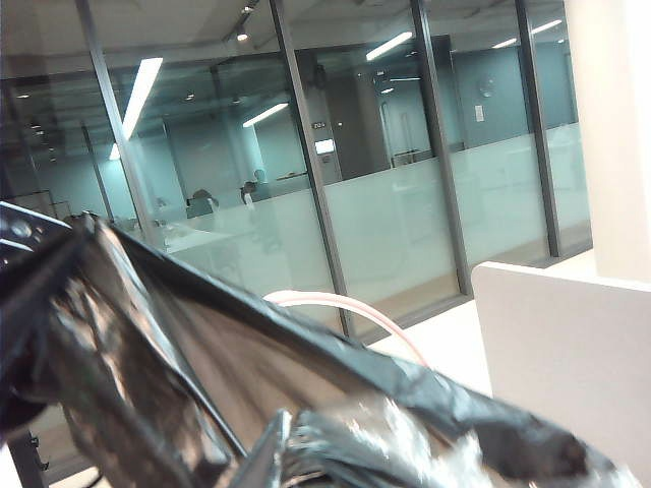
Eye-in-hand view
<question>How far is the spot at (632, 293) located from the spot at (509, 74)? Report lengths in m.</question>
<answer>The distance is about 3.601 meters.</answer>
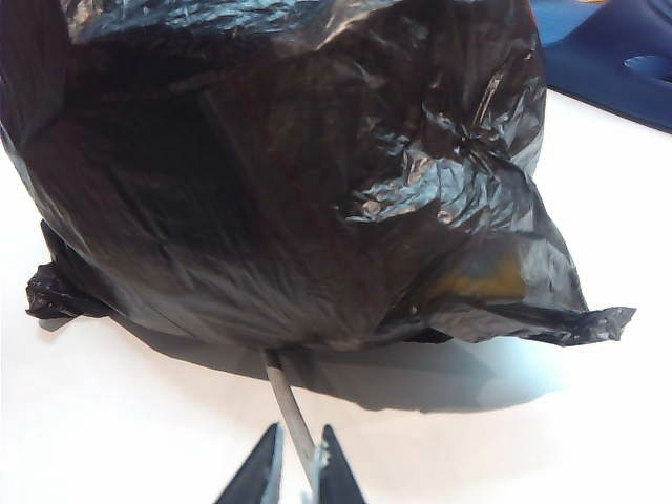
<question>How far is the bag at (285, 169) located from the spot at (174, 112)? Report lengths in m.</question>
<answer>The distance is about 0.041 meters.</answer>
